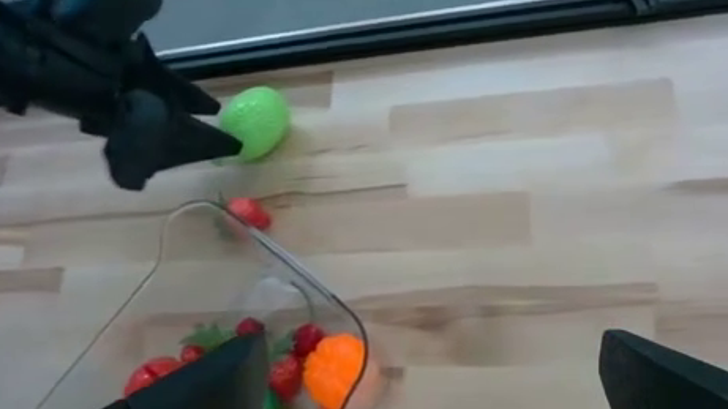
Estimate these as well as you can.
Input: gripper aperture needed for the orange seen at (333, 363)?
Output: About 3.8 cm
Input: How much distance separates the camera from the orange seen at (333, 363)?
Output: About 34.7 cm
